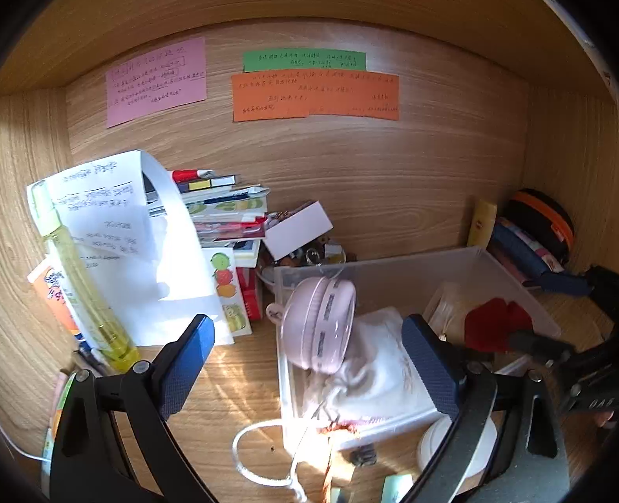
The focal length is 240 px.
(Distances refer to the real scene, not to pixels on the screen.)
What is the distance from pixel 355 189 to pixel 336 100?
0.121 meters

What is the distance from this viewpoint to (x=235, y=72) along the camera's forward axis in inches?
8.25

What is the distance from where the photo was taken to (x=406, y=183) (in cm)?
31.9

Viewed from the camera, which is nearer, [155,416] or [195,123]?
[155,416]

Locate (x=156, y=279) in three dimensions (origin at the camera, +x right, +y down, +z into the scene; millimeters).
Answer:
(-139, 25, 186)

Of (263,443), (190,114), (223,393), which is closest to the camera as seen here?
(263,443)

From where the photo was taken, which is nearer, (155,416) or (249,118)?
(155,416)

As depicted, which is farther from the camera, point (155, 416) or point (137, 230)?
point (137, 230)

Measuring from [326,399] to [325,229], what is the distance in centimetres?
16.9

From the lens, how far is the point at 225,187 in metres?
0.227

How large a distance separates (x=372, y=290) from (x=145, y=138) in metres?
0.332

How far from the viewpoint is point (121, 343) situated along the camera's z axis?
187 millimetres

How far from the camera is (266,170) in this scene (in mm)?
281

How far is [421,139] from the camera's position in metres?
0.286

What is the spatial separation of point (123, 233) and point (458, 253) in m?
0.320

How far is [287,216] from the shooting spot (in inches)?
10.02

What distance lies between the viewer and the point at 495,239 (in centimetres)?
32.3

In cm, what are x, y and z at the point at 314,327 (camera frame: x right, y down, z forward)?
(0.3, 4.0, 12.4)

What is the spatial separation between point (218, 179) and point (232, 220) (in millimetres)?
69

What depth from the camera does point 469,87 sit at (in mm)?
243

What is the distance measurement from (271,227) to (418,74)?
282mm

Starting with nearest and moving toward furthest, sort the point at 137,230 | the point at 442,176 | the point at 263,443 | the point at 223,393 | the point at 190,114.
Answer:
the point at 137,230 → the point at 263,443 → the point at 223,393 → the point at 190,114 → the point at 442,176

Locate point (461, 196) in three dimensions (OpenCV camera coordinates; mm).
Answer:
(258, -93, 343)
